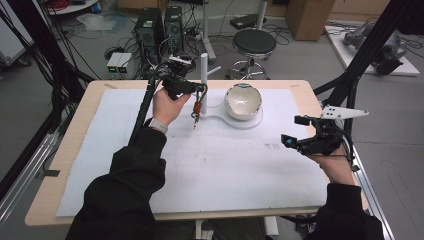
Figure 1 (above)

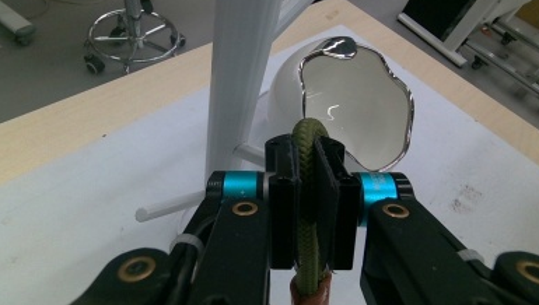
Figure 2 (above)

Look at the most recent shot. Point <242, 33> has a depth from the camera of 0.09 metres.
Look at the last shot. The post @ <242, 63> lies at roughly 0.10 metres from the camera.
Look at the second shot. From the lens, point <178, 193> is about 0.27 metres away.
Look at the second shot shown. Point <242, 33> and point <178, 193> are 0.21 metres apart.
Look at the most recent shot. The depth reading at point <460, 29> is 1.65 metres.
